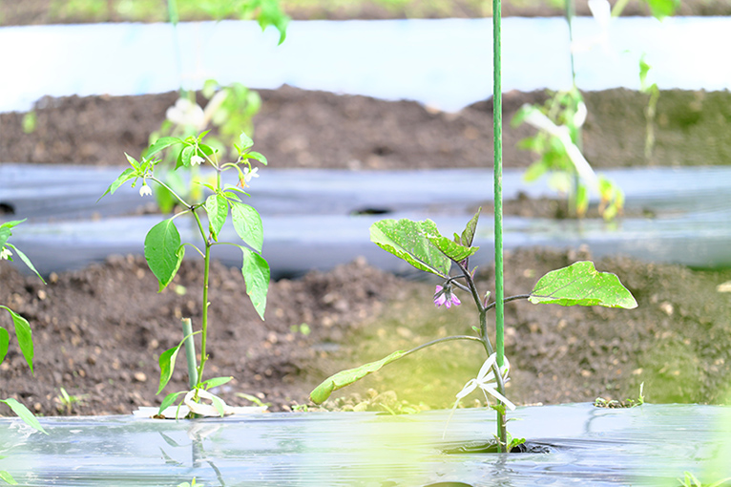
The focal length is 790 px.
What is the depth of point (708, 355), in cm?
113.3
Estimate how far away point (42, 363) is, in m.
1.214
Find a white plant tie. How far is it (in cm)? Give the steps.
Pixel: (484, 385)
Endpoints: (442, 434), (509, 362)
Span in the image = √((509 − 442)² + (434 − 362)²) = 98 px
Real span ≈ 9.8 cm
Depth = focal length × real span ÷ span in the image = 790 × 9.8 ÷ 98 = 79.0 cm
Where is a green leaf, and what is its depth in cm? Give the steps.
Pixel: (582, 287)
Endpoints: (535, 285), (631, 293)
Span in the image = √((631 − 535)² + (293 − 285)²) = 96 px
Real span ≈ 9.6 cm
Depth = focal length × real span ÷ span in the image = 790 × 9.6 ÷ 96 = 79.0 cm
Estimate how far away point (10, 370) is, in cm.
118.9
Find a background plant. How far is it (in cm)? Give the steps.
Pixel: (217, 219)
Endpoints: (194, 412), (201, 135)
Span in the image = √((201 − 194)² + (412 − 135)²) = 277 px
Real span ≈ 29.5 cm
Depth = focal length × real span ÷ span in the image = 790 × 29.5 ÷ 277 = 84.1 cm
